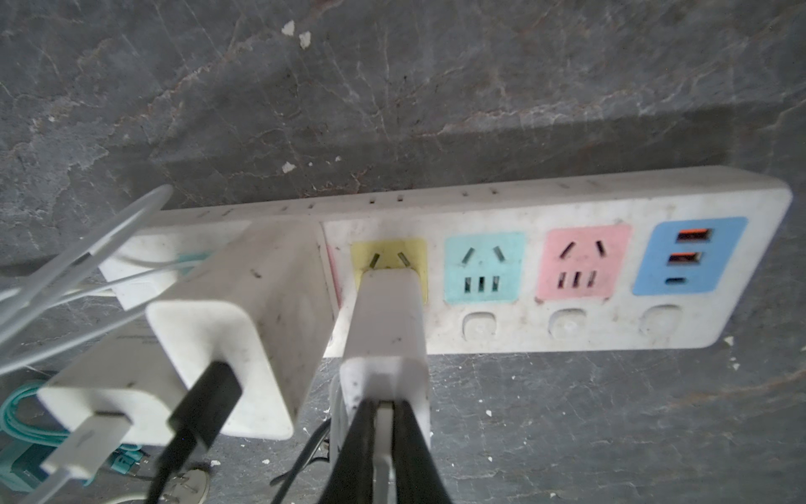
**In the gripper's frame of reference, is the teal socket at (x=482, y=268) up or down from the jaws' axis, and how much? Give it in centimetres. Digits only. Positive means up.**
2.6

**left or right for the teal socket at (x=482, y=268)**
right

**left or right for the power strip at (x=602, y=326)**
right

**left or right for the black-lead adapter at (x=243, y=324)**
left

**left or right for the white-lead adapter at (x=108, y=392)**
left

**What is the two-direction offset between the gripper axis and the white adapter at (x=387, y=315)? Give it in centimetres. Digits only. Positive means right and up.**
-0.1, 2.6

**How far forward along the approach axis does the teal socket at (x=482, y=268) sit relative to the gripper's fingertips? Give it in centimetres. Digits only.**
4.8

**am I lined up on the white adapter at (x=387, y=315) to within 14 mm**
no

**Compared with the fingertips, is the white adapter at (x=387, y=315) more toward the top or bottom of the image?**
top

